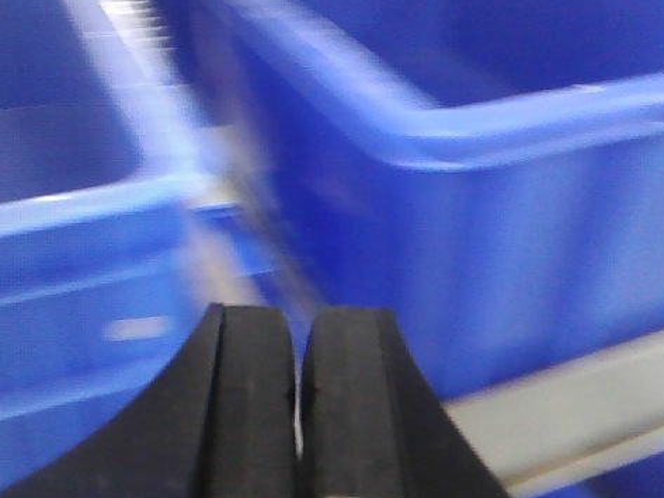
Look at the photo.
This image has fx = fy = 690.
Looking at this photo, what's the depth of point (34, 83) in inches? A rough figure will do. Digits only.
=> 22
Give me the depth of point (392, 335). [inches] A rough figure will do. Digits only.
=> 4
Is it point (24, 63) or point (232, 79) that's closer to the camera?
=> point (232, 79)
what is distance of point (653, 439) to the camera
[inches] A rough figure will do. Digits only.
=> 19
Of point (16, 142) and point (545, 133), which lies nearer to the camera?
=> point (545, 133)
